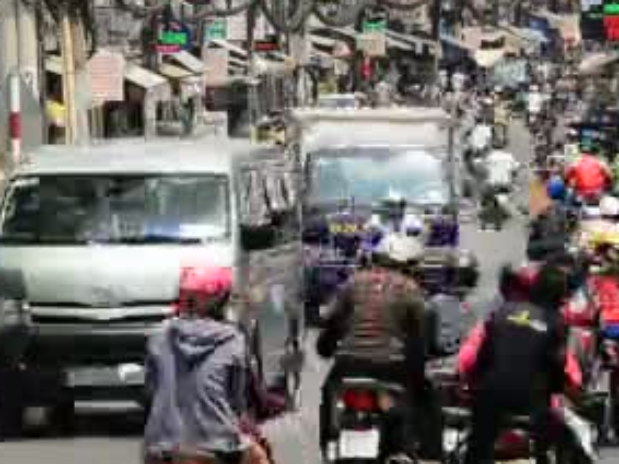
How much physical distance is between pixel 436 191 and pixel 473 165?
16.5m

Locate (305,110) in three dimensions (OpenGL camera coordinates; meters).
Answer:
(-0.06, 1.65, -38.78)

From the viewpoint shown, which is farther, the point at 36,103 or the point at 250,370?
the point at 36,103

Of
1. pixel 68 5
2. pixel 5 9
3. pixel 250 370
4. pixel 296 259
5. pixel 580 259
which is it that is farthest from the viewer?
pixel 5 9

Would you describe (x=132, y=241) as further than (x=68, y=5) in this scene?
No

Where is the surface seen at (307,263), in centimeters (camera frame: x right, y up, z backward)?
(-2, -35, -3148)

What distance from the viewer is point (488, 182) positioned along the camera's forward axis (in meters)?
51.8

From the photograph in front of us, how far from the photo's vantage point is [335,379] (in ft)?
48.1

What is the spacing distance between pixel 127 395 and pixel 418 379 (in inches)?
240

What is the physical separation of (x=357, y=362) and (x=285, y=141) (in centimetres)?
2515

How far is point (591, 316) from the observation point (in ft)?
60.1

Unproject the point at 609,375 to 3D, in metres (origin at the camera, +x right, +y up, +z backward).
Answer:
(2.03, -0.97, -19.25)

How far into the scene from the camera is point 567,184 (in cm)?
3982

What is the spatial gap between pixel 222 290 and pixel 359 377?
3391 millimetres

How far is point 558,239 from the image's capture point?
20.0 m

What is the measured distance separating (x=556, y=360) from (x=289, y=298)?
11.1m

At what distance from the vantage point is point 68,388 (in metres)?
20.3

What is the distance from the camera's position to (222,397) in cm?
1104

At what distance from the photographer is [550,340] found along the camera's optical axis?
12453 mm

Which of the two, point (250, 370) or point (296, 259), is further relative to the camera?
point (296, 259)

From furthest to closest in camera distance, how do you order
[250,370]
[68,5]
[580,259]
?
[68,5] > [580,259] > [250,370]

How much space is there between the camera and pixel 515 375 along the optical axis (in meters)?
12.4

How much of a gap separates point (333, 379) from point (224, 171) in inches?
268
